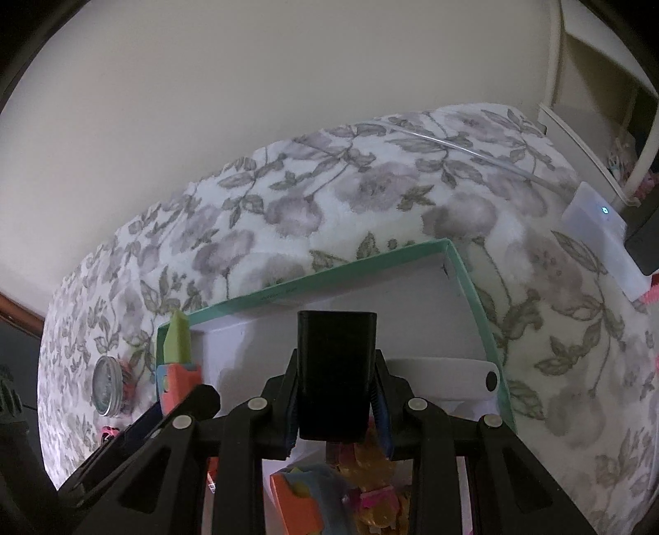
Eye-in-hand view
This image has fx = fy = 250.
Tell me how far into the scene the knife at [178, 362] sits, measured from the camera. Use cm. 12.5 cm.
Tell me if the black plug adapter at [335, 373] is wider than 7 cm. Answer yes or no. No.
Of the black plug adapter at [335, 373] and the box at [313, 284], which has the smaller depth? The black plug adapter.
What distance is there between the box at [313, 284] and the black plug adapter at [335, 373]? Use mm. 81 mm.
